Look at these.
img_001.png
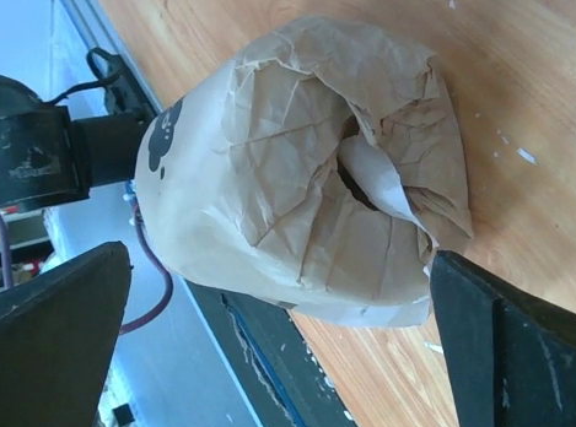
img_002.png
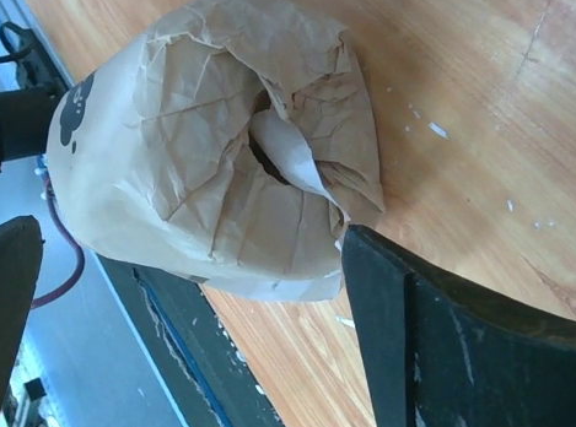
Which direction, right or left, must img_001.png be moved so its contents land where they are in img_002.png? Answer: left
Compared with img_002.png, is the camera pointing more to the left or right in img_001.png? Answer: left
